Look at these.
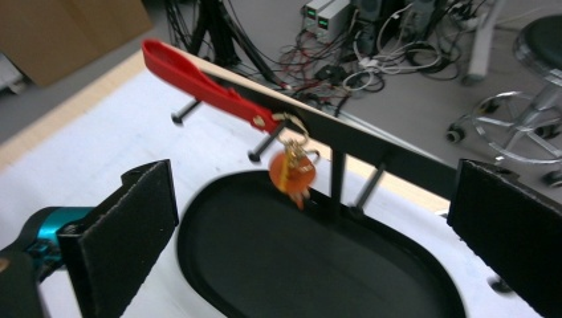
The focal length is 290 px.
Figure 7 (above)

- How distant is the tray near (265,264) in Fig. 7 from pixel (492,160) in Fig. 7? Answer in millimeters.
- About 1109 millimetres, straight-line.
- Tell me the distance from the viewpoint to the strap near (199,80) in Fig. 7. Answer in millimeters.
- 194 millimetres from the camera.
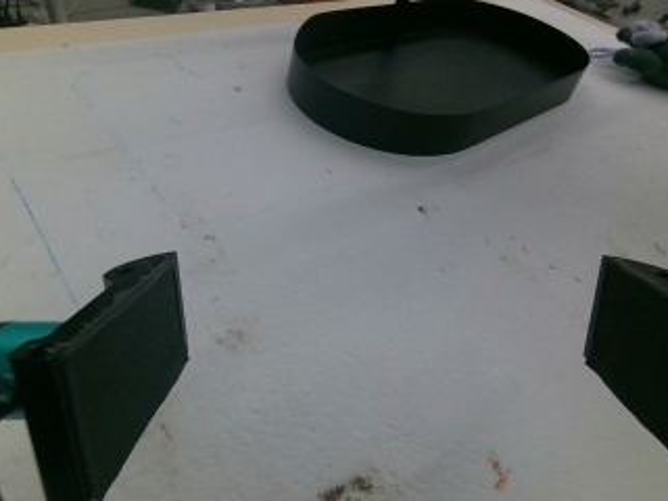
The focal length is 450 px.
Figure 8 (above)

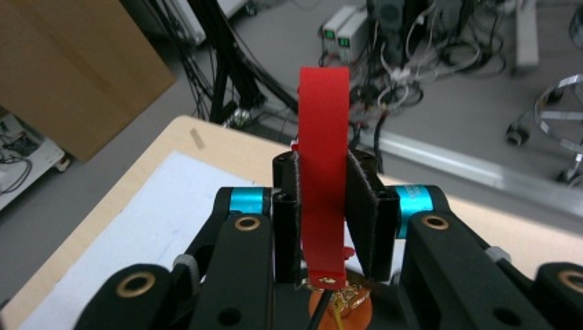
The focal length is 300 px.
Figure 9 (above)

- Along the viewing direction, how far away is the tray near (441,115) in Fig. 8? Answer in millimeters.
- Looks like 272 millimetres.
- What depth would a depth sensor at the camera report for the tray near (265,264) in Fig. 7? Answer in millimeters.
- The depth is 313 millimetres.
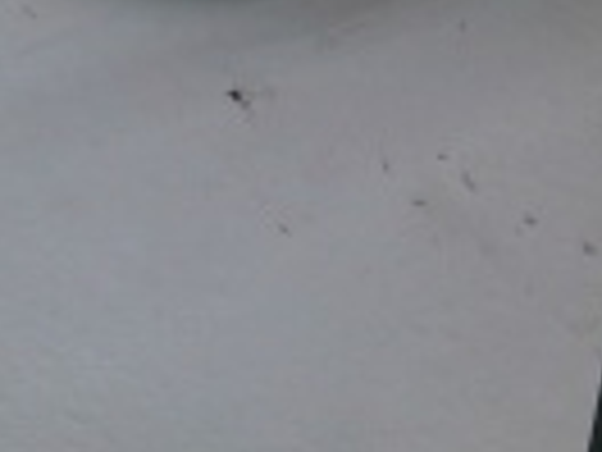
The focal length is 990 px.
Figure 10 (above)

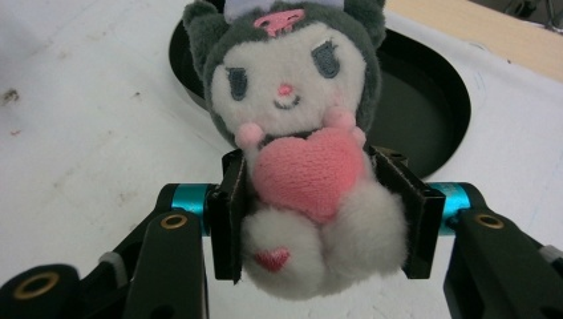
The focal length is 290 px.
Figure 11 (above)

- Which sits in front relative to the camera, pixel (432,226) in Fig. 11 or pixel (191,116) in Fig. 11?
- It's pixel (432,226) in Fig. 11.
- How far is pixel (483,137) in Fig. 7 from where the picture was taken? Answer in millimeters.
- Depth: 1024 millimetres.
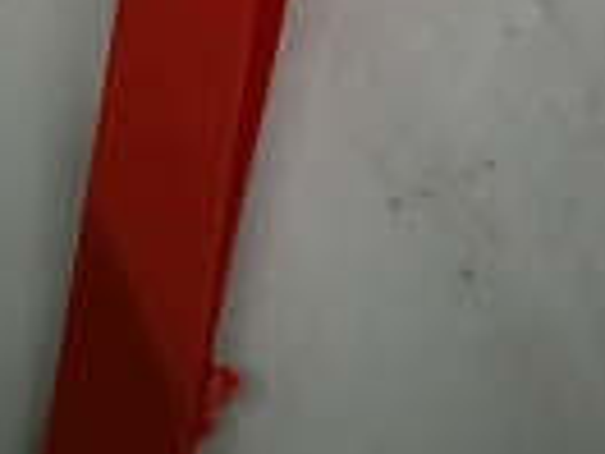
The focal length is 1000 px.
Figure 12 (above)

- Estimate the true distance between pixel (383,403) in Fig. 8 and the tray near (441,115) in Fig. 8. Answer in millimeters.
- approx 179 millimetres
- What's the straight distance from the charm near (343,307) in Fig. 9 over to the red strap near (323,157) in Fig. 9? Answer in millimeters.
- approx 141 millimetres
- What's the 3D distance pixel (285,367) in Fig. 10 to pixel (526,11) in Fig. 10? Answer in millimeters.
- About 171 millimetres.
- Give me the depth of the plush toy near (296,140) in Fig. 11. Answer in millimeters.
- Its depth is about 70 millimetres.
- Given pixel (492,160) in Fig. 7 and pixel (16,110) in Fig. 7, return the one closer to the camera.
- Pixel (492,160) in Fig. 7, it seems.
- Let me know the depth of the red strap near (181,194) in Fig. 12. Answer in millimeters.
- I'd estimate 113 millimetres.
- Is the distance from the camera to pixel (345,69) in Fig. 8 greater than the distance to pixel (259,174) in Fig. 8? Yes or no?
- Yes.
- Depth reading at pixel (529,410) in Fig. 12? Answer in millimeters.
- It's 117 millimetres away.
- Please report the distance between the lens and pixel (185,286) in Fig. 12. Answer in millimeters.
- I'd estimate 112 millimetres.
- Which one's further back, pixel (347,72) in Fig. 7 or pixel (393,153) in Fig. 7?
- Farther: pixel (347,72) in Fig. 7
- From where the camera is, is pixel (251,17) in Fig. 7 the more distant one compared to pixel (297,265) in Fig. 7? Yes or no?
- Yes.
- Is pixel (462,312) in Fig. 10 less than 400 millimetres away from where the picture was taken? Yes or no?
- Yes.
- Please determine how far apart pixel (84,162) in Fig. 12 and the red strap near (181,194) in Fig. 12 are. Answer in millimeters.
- Close to 20 millimetres.
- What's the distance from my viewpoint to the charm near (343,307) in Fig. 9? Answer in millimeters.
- Maybe 196 millimetres.
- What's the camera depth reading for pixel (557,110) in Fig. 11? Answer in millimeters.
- 257 millimetres or so.
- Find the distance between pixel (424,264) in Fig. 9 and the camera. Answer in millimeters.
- It's about 62 millimetres away.
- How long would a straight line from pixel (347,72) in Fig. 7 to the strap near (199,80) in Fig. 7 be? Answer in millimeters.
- I'd say 1348 millimetres.
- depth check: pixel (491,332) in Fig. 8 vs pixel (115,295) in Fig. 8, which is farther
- The more distant is pixel (491,332) in Fig. 8.
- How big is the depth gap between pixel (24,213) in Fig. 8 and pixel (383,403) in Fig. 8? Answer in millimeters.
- About 36 millimetres.
